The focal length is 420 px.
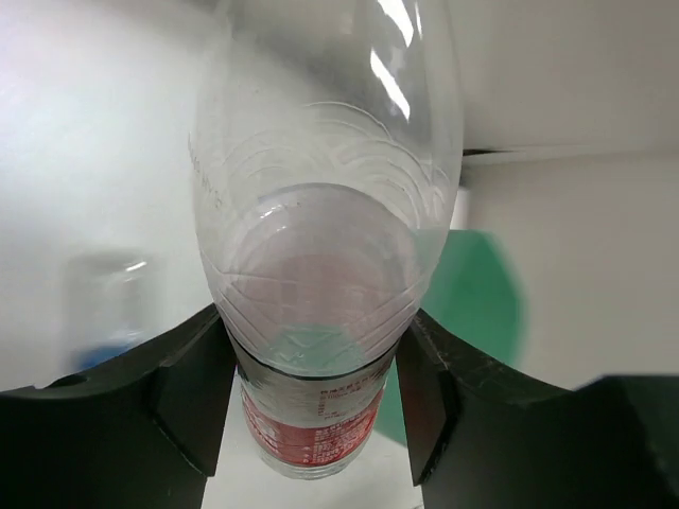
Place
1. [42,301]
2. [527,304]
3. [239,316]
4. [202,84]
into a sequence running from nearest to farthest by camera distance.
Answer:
[239,316]
[42,301]
[202,84]
[527,304]

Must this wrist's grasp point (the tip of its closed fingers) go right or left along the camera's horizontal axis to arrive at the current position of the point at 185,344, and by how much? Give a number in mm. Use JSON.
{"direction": "left", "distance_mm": 29}

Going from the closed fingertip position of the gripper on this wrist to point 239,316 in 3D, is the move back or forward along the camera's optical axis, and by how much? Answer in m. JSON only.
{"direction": "back", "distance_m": 0.026}

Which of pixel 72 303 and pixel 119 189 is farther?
pixel 119 189

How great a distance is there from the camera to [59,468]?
0.055 meters

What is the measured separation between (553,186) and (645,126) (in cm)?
18.5

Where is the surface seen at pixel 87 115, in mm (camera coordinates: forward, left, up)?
(386, 229, 135)

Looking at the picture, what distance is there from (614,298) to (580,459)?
0.828 meters

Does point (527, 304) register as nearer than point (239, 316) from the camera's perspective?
No

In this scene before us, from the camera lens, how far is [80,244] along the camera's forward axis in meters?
0.387

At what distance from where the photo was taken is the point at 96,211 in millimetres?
396

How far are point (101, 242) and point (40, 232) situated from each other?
0.051m

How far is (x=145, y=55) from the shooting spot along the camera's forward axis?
42.2 cm

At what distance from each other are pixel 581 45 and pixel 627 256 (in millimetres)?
414

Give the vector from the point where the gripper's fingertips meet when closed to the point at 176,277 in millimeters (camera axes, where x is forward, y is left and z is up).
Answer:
(310, 166, -4)

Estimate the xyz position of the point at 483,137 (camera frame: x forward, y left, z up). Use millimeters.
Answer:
(771, -282, 226)

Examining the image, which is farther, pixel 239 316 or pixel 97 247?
pixel 97 247

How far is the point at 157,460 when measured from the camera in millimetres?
78

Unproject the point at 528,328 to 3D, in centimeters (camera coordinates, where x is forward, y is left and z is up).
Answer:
(82.1, -39.1, -13.8)

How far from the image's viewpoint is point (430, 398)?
0.094 meters

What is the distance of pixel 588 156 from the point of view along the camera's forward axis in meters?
0.758

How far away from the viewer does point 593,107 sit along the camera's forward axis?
0.603 meters

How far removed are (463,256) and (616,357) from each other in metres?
0.456

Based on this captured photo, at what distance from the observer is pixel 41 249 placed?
0.365 m

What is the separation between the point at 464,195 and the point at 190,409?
91.1 cm

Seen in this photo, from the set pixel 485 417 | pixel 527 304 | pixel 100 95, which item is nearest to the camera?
pixel 485 417

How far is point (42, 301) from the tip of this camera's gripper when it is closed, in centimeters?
33.4
